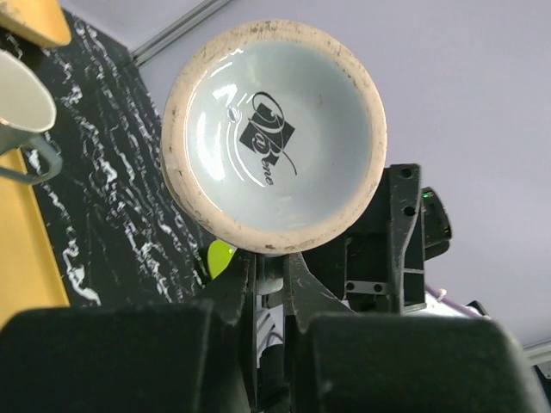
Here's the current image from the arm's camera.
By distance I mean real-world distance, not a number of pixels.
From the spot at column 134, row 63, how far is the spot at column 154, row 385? 92.2 cm
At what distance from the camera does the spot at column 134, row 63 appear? 80.7 cm
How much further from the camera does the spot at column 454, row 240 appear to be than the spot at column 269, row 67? 63.9 cm
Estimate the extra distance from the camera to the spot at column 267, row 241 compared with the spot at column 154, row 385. 6.6 cm
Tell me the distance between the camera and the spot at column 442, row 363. 3.1 cm
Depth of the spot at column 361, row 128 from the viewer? 9.7 cm
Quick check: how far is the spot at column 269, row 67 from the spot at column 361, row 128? 3.1 cm
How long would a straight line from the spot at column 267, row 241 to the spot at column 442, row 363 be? 6.9 cm
